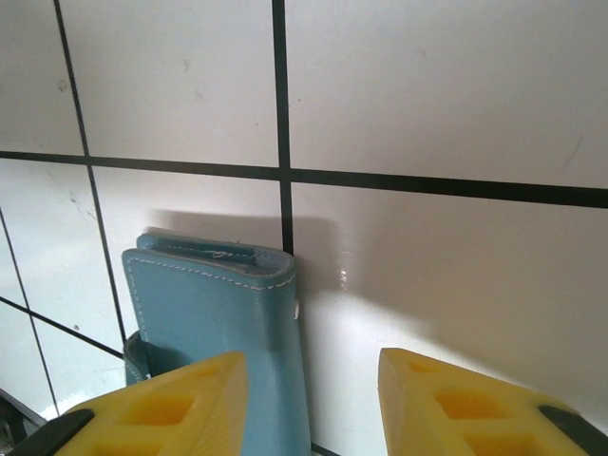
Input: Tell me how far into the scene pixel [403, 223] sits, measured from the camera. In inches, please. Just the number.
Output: 3.8
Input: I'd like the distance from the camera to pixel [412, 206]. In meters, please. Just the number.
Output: 0.093
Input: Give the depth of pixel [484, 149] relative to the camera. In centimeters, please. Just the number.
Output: 8.2
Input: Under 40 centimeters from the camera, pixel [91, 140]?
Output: Yes
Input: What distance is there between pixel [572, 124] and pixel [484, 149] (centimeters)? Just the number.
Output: 1.6
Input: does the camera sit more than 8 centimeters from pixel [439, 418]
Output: No
